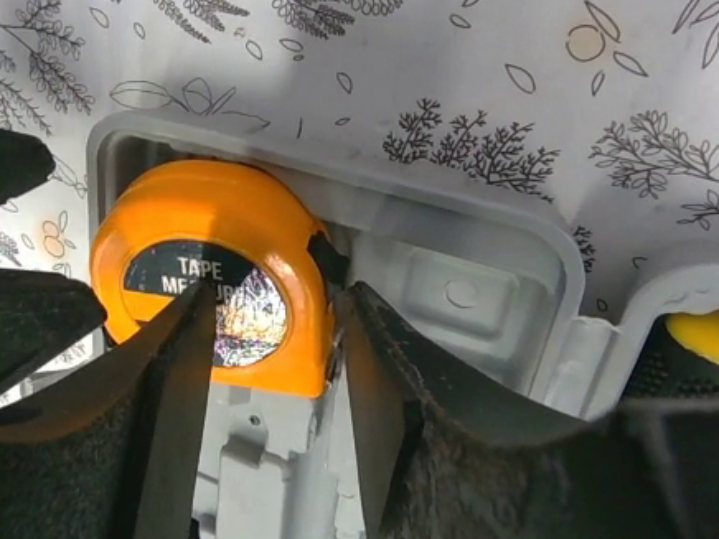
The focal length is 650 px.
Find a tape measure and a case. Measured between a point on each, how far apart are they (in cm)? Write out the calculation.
Tape measure: pixel (221, 223), depth: about 14.0 cm
Case: pixel (475, 261), depth: about 13.5 cm
Offset across the image: about 5.4 cm
Depth offset = 14.0 - 13.5 = 0.5 cm
Straight-line distance = sqrt(offset across the image^2 + depth offset^2) = sqrt(5.4^2 + 0.5^2) = 5.4 cm
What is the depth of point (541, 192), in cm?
14.5
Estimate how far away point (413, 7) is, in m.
0.142
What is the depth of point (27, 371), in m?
0.135
